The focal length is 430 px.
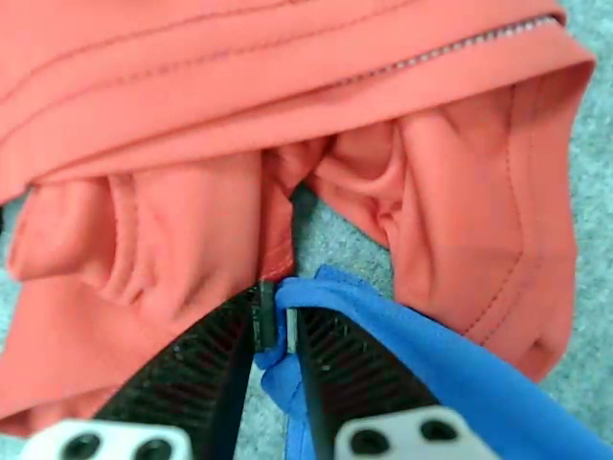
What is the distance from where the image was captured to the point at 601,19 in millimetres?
122

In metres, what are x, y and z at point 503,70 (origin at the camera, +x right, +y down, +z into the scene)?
(0.045, -0.033, 0.095)

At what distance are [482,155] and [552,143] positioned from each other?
0.061 feet

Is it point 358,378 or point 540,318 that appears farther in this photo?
point 540,318

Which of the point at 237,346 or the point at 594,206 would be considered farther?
the point at 594,206

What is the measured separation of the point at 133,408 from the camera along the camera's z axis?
81mm

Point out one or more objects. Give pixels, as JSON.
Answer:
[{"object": "blue shirt", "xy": [432, 355]}, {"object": "red shirt", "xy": [288, 97]}]

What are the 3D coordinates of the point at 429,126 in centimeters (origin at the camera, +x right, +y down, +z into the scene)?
(3.2, -2.4, 10.4)

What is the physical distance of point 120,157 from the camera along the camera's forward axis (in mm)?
91

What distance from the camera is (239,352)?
3.97 inches

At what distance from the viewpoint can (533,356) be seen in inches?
4.78

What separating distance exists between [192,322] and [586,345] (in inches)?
4.42

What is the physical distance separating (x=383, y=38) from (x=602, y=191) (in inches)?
3.19

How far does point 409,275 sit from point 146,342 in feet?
0.226

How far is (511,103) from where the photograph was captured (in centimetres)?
10.9

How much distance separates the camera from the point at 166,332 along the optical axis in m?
0.106

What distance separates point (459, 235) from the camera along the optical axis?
0.110 m
